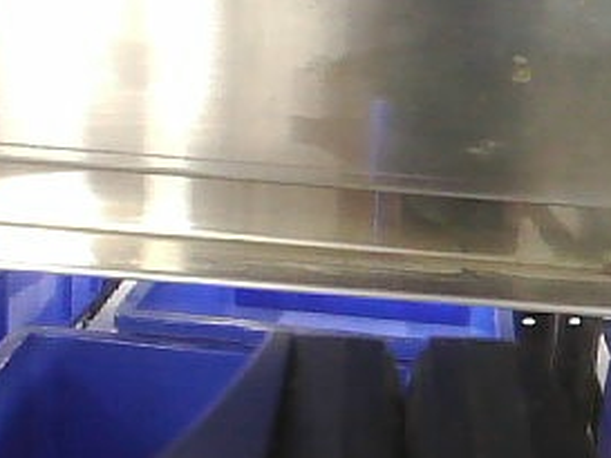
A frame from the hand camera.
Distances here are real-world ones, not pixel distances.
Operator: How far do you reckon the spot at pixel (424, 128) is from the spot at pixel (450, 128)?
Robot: ~0.7 centimetres
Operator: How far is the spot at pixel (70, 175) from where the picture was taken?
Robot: ~31.0 centimetres
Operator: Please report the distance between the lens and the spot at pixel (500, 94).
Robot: ~28.3 centimetres
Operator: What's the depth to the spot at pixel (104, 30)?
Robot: ~28.8 centimetres
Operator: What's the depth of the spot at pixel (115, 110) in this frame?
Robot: ~29.6 centimetres
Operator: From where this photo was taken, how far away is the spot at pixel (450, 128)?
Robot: ~28.7 centimetres
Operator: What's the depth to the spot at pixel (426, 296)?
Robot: ~30.8 centimetres
